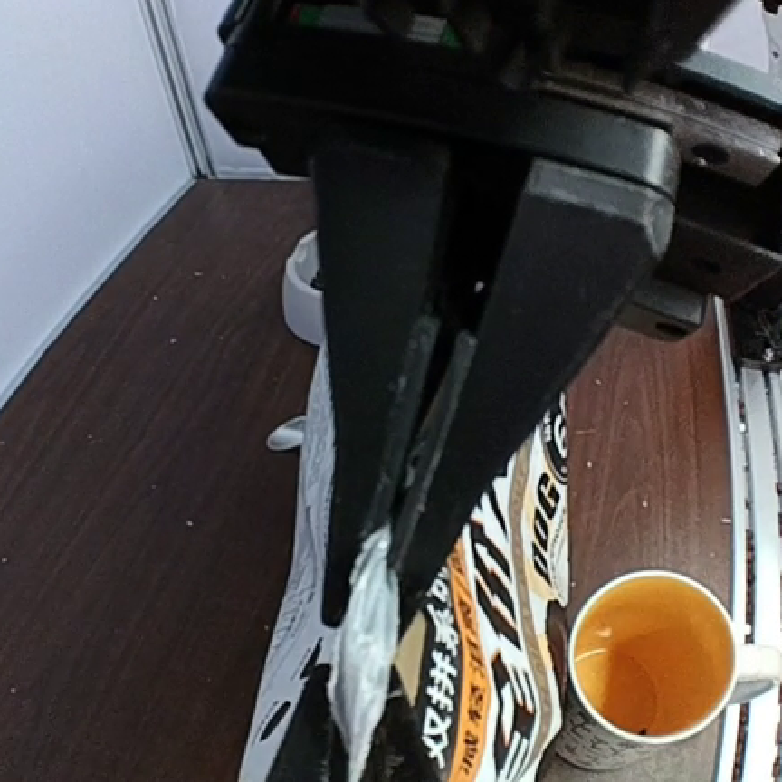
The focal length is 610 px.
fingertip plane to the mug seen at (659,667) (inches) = 5.9
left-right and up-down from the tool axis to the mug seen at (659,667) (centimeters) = right by 18.9, down by 20.4
